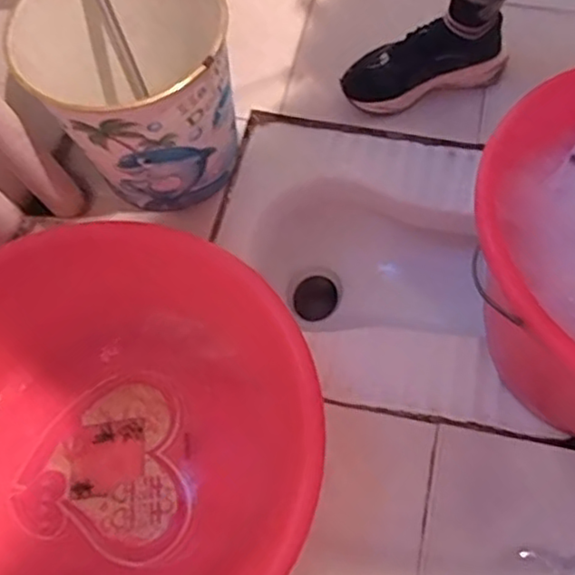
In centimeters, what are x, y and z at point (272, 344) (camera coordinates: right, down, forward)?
(-1.5, 6.5, 79.4)

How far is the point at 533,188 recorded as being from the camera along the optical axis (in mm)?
632

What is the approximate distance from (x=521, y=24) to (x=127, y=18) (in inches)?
25.59

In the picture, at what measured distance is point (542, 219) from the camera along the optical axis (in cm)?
61.8

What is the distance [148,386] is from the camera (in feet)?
2.771

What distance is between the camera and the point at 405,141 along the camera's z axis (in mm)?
978

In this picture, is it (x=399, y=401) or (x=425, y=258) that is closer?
(x=399, y=401)

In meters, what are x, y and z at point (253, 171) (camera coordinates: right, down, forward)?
(-0.049, -0.178, 0.993)

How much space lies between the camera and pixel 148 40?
88.8cm

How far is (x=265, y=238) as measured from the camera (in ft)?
3.131

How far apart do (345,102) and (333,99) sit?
2.1 centimetres

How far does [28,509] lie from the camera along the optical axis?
0.794 meters

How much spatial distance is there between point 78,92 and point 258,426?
52.2cm

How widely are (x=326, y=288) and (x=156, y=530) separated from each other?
0.495 m

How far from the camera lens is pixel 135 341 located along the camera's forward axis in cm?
86.2

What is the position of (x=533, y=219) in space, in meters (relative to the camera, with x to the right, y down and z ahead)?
(0.243, -0.068, 0.620)

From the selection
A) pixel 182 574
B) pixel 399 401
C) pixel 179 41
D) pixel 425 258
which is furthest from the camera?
pixel 425 258

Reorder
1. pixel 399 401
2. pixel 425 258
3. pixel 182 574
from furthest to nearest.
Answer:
pixel 425 258 > pixel 399 401 > pixel 182 574

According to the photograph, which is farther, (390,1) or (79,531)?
(390,1)

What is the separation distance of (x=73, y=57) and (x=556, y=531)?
842 mm

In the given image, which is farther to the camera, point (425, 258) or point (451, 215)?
point (425, 258)

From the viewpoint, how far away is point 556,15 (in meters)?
1.046

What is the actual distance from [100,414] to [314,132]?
50.5cm
